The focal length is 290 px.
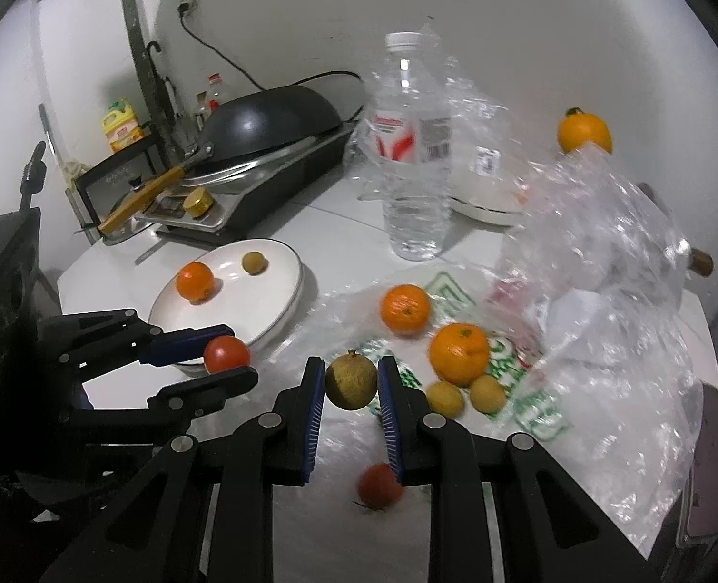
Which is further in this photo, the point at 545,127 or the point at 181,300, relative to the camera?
the point at 545,127

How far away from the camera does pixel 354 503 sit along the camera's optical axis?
14.5 cm

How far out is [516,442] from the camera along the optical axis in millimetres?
65

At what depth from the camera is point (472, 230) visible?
334 mm

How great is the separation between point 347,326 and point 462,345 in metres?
0.10

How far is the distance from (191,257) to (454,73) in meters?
0.47

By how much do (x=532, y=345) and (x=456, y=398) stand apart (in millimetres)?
69

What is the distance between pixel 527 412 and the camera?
16.7cm

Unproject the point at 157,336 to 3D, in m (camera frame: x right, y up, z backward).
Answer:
(-0.114, -0.026, -0.136)

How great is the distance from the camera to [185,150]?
888mm

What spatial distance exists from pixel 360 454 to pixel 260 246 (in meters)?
0.25

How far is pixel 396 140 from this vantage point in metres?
0.22

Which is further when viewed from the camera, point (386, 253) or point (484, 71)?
point (484, 71)

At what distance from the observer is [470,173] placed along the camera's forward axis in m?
0.30

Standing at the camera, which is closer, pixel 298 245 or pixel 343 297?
pixel 343 297

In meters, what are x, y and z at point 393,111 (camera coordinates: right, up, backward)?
(0.030, 0.148, -0.207)

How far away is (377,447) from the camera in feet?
0.57
